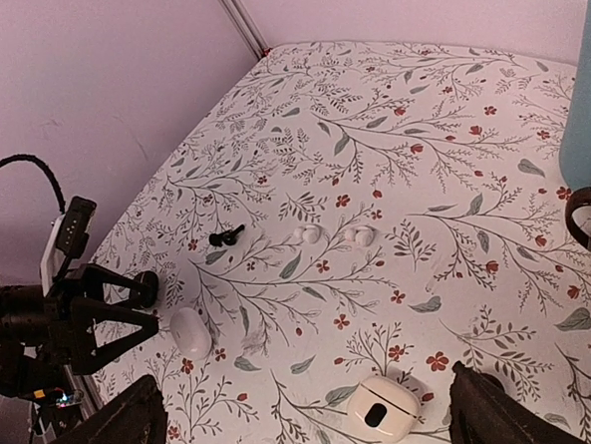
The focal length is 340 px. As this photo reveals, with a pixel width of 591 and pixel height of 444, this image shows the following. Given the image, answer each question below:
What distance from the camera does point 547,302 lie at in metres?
0.217

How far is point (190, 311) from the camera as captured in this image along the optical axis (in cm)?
36.4

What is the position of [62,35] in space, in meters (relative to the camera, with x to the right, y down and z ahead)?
(-0.414, -0.328, 0.440)

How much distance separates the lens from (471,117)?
0.352 meters

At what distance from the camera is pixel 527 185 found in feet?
0.908

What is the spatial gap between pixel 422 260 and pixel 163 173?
47.5 cm

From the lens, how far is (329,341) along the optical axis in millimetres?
288

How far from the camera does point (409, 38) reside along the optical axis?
0.489 m

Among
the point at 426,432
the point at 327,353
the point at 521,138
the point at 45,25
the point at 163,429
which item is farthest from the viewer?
the point at 45,25

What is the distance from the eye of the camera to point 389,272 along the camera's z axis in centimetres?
29.9

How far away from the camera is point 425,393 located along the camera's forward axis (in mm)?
227

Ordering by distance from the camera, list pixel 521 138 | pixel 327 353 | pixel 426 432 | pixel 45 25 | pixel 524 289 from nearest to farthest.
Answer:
pixel 426 432, pixel 524 289, pixel 327 353, pixel 521 138, pixel 45 25

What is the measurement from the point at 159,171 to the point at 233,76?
0.297 metres

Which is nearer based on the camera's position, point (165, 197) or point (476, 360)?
point (476, 360)

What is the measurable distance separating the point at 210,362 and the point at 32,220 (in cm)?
47.0

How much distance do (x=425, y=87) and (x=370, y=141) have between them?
4.70 inches

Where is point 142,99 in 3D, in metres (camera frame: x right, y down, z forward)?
(-0.307, -0.244, 0.601)

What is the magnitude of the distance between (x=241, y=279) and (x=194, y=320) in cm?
7.1

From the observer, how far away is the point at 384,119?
0.413m

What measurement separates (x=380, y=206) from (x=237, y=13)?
0.586 meters

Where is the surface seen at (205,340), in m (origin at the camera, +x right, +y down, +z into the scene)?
(-0.096, 0.126, 0.339)

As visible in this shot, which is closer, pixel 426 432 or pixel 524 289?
pixel 426 432

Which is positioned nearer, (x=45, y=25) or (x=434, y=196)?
(x=434, y=196)
